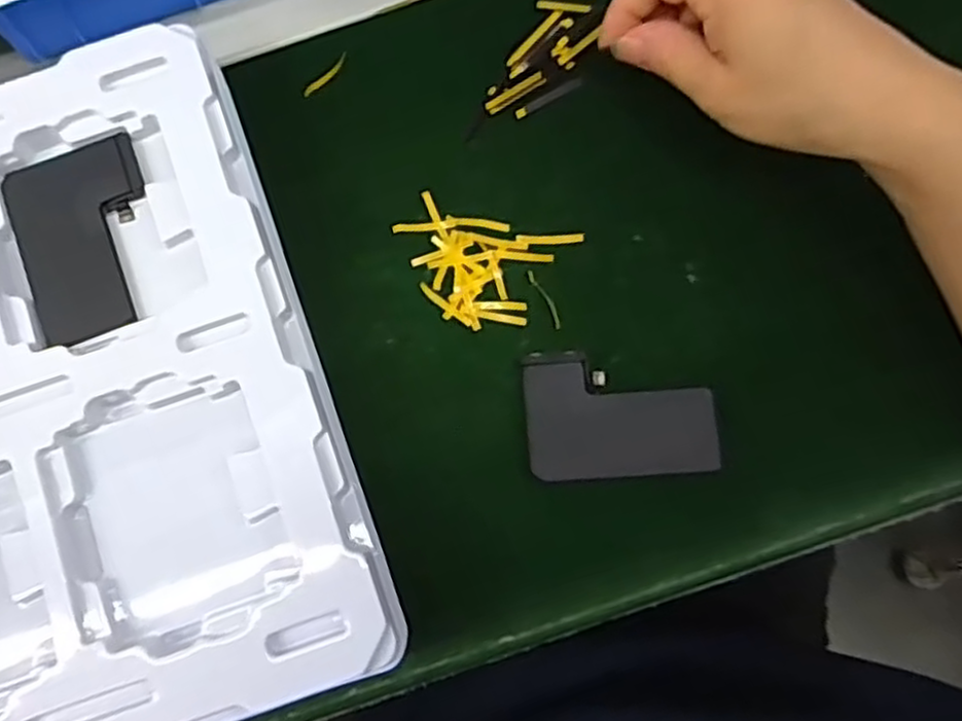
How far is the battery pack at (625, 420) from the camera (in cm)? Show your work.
Edge pixels: (525, 419), (717, 420)
Physical size ≈ 8.2 cm
Size in the image = √((717 - 525)² + (420 - 419)²) = 192 px
Focal length ≈ 740 px
Distance = focal length × physical size / size in the image = 740 × 8.2 / 192 = 31.6 cm
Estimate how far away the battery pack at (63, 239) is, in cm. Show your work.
Edge pixels: (62, 154), (112, 330)
Physical size ≈ 7.6 cm
Size in the image = √((112 - 62)² + (330 - 154)²) = 183 px
Distance = focal length × physical size / size in the image = 740 × 7.6 / 183 = 30.7 cm
